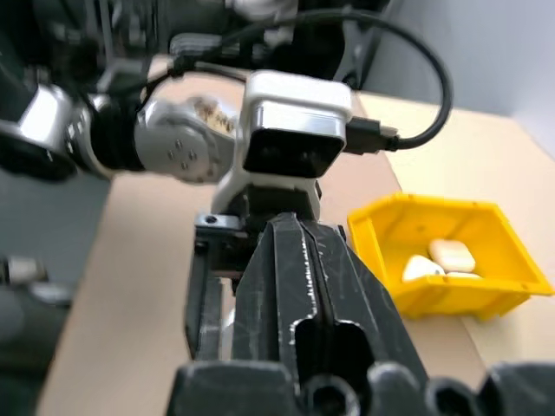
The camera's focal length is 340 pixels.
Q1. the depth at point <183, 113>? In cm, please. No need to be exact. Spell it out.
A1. Twenty-four centimetres

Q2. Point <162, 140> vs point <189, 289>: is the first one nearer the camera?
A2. Nope

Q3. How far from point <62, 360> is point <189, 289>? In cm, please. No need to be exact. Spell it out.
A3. Nineteen centimetres

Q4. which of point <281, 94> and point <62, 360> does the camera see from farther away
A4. Point <62, 360>

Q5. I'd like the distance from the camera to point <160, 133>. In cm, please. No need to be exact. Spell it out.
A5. Twenty-five centimetres

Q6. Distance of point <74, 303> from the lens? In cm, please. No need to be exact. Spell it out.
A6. Twenty-nine centimetres

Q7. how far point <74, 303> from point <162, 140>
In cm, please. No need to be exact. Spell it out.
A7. Sixteen centimetres

